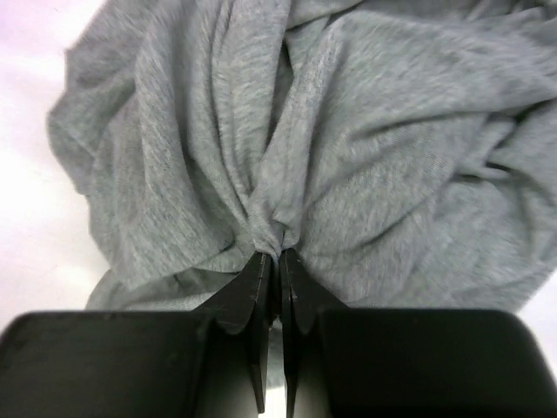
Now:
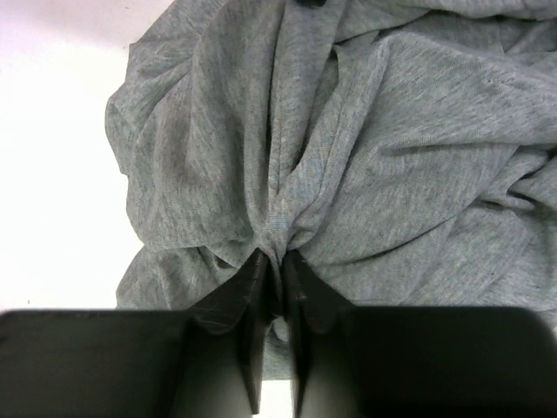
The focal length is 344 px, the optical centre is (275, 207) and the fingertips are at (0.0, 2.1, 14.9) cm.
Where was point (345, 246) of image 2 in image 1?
[328, 232]
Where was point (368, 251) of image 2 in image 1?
[350, 235]
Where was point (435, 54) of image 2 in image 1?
[389, 29]
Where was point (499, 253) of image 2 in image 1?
[482, 229]
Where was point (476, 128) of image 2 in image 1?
[442, 98]
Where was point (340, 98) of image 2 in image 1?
[294, 89]
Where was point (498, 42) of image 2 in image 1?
[454, 10]
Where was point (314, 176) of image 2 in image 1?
[276, 173]
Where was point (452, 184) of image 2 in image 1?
[428, 158]
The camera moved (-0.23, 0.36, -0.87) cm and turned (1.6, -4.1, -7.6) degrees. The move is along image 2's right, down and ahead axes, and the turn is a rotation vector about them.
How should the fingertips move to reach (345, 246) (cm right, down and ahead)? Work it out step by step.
In image 1: (328, 232)
Lens distortion: small
Without the rotation = (328, 232) rotated by (-1.6, 4.1, 7.6) degrees = (349, 251)
Shift in y = 251 − 246 = 5 px, too small to triangulate
Estimated depth ≈ 13.9 cm
Right of the camera = (x − centre x) × depth / focal length = (345 − 275) × 13.9 / 344 = 2.8 cm
Down from the camera = (y − centre y) × depth / focal length = (246 − 207) × 13.9 / 344 = 1.6 cm
From the fingertips = (right, down, depth) − fingertips = (2.8, 1.6, 13.9) − (0.0, 2.1, 14.9) = (2.8, -0.5, -1.0) cm
Between the fingers? maybe
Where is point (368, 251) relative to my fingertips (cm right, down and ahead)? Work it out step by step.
In image 1: (350, 235)
Lens distortion: small
Without the rotation = (350, 235) rotated by (-1.6, 4.1, 7.6) degrees = (371, 257)
Shift in y = 257 − 251 = 6 px, too small to triangulate
Estimated depth ≈ 13.9 cm
Right of the camera = (x − centre x) × depth / focal length = (368 − 275) × 13.9 / 344 = 3.8 cm
Down from the camera = (y − centre y) × depth / focal length = (251 − 207) × 13.9 / 344 = 1.8 cm
From the fingertips = (right, down, depth) − fingertips = (3.8, 1.8, 13.9) − (0.0, 2.1, 14.9) = (3.8, -0.3, -1.0) cm
Between the fingers? maybe
